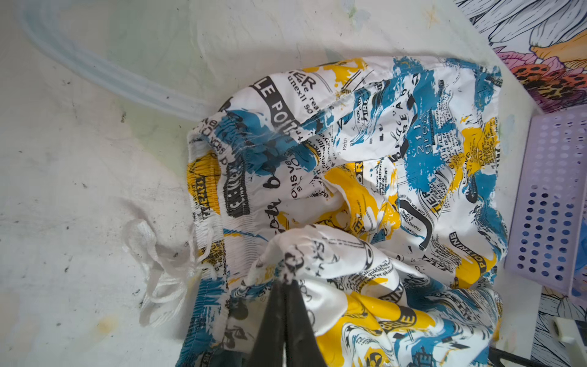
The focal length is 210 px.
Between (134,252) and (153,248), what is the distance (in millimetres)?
13

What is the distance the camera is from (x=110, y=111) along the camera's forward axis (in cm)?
15.0

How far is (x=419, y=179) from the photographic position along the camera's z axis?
288 millimetres

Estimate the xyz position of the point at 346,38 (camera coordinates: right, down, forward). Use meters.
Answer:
(0.069, -0.148, 0.234)

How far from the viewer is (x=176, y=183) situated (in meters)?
0.17

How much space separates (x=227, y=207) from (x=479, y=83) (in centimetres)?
42.2

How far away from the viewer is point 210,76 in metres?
0.18

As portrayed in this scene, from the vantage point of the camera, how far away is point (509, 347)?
1.417 ft

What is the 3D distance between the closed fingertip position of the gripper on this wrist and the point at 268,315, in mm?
23

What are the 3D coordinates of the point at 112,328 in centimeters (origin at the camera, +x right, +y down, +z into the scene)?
(-13.0, 10.7, 15.5)

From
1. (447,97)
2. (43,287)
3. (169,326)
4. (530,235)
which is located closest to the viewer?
(43,287)

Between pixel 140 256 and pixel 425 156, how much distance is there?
1.152ft

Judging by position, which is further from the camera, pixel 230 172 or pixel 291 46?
pixel 291 46

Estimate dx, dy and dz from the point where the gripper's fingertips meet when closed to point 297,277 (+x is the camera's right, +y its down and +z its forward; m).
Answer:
(0.006, -0.007, 0.001)

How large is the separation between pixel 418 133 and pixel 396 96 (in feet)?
0.23

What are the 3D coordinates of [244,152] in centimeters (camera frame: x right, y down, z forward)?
(-3.4, -1.9, 17.1)

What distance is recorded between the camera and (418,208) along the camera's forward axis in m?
0.28

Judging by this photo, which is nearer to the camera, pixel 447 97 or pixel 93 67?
pixel 93 67

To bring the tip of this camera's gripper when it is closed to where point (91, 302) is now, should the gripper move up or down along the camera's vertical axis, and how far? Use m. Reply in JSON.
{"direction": "down", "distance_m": 0.034}

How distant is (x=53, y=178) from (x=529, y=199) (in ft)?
2.26

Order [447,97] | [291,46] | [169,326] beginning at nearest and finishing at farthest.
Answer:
1. [169,326]
2. [291,46]
3. [447,97]

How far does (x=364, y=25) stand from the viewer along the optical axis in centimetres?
24.4

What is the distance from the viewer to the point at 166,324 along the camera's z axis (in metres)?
0.17

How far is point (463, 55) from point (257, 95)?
370 mm

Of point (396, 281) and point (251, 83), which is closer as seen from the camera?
point (396, 281)

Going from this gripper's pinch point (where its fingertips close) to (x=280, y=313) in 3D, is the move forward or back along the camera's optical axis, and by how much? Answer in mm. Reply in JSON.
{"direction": "back", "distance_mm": 21}

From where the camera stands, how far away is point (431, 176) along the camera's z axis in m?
0.30
